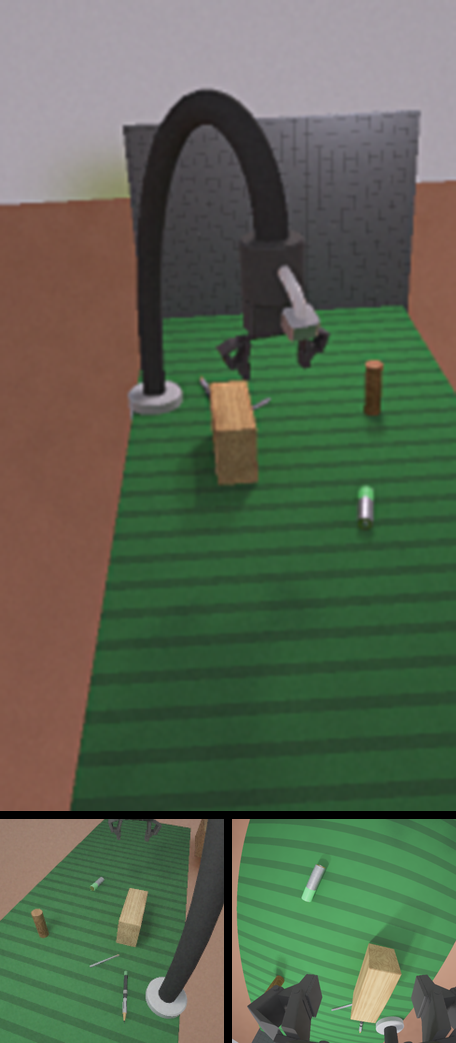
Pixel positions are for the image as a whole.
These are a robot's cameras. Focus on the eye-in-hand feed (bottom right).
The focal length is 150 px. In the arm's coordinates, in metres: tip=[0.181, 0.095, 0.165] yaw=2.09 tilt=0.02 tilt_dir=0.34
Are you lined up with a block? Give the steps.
Block: pixel (374, 983)
Going straight down, the gripper lands at: (367, 913)
Error right in the picture ~ 0.013 m
Error up in the picture ~ -0.097 m
Picture right, in the arm's axes = (cos(yaw), sin(yaw)) = (cos(2.09), sin(2.09)) = (-0.496, 0.868)
Picture up, in the arm's axes = (-sin(yaw), cos(yaw)) = (-0.868, -0.496)
Move = error right * picture right + error up * picture up = 0.013 * (-0.496, 0.868) + (-0.097) * (-0.868, -0.496) = (0.078, 0.059) m
Target = tip + move = (0.181, 0.095) + (0.078, 0.059) = (0.259, 0.154) m
Distance to move = sqrt(0.078**2 + 0.059**2) = 0.098 m
Lined up (within 0.02 m)? 0.098 >= 0.02, so no
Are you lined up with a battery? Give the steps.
Battery: pixel (313, 883)
Going straight down, the gripper lands at: (367, 913)
Error right in the picture ~ -0.097 m
Error up in the picture ~ 0.062 m
Picture right, in the arm's axes = (cos(yaw), sin(yaw)) = (cos(2.09), sin(2.09)) = (-0.496, 0.868)
Picture up, in the arm's axes = (-sin(yaw), cos(yaw)) = (-0.868, -0.496)
Move = error right * picture right + error up * picture up = -0.097 * (-0.496, 0.868) + 0.062 * (-0.868, -0.496) = (-0.006, -0.115) m
Target = tip + move = (0.181, 0.095) + (-0.006, -0.115) = (0.175, -0.020) m
Distance to move = sqrt((-0.006)**2 + (-0.115)**2) = 0.115 m
Lined up (within 0.02 m)? 0.115 >= 0.02, so no
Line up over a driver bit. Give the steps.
Driver bit: pixel (341, 1007)
Going straight down, the gripper lands at: (367, 913)
Error right in the picture ~ -0.070 m
Error up in the picture ~ -0.270 m
Picture right, in the arm's axes = (cos(yaw), sin(yaw)) = (cos(2.09), sin(2.09)) = (-0.496, 0.868)
Picture up, in the arm's axes = (-sin(yaw), cos(yaw)) = (-0.868, -0.496)
Move = error right * picture right + error up * picture up = -0.070 * (-0.496, 0.868) + (-0.270) * (-0.868, -0.496) = (0.269, 0.073) m
Target = tip + move = (0.181, 0.095) + (0.269, 0.073) = (0.450, 0.168) m
Distance to move = sqrt(0.269**2 + 0.073**2) = 0.279 m
Lined up before the move (within 0.02 m)? 0.279 >= 0.02, so no
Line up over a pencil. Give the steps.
Pencil: pixel (361, 1026)
Going straight down, the gripper lands at: (367, 913)
Error right in the picture ~ -0.017 m
Error up in the picture ~ -0.364 m
Picture right, in the arm's axes = (cos(yaw), sin(yaw)) = (cos(2.09), sin(2.09)) = (-0.496, 0.868)
Picture up, in the arm's axes = (-sin(yaw), cos(yaw)) = (-0.868, -0.496)
Move = error right * picture right + error up * picture up = -0.017 * (-0.496, 0.868) + (-0.364) * (-0.868, -0.496) = (0.324, 0.166) m
Target = tip + move = (0.181, 0.095) + (0.324, 0.166) = (0.505, 0.261) m
Distance to move = sqrt(0.324**2 + 0.166**2) = 0.364 m
Lined up before the move (within 0.02 m)? 0.364 >= 0.02, so no
